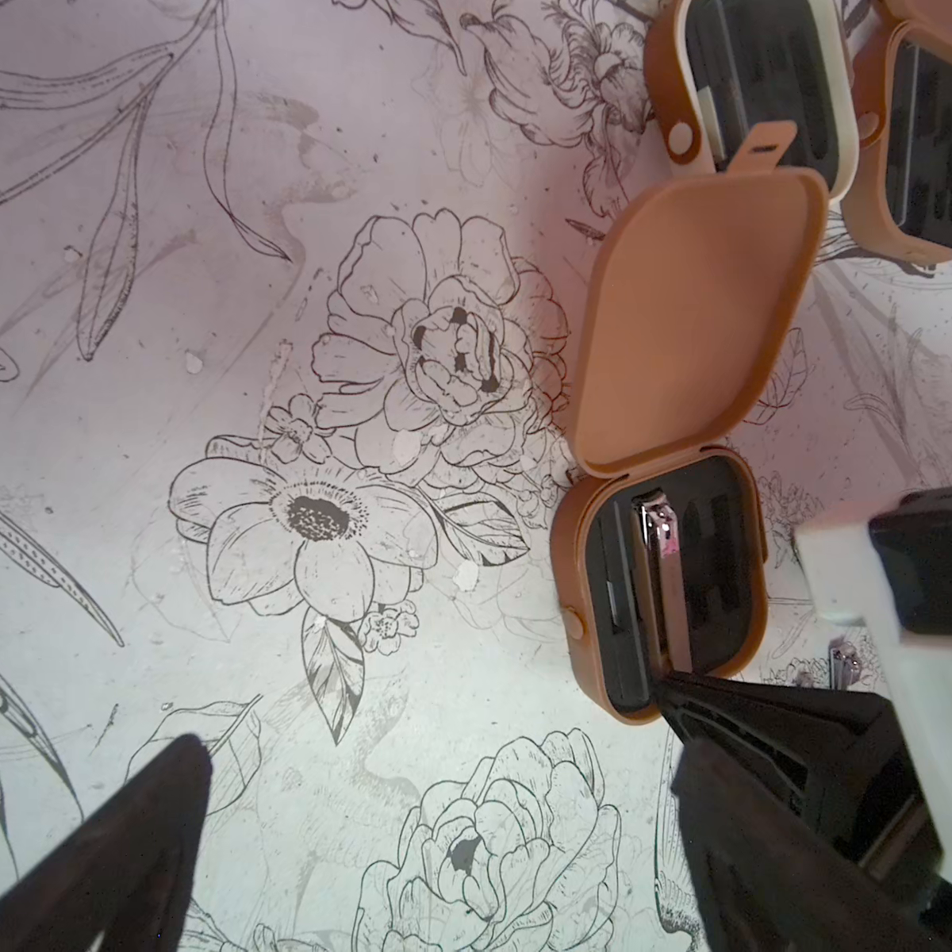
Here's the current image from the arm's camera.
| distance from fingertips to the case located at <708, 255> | 0.186 meters |
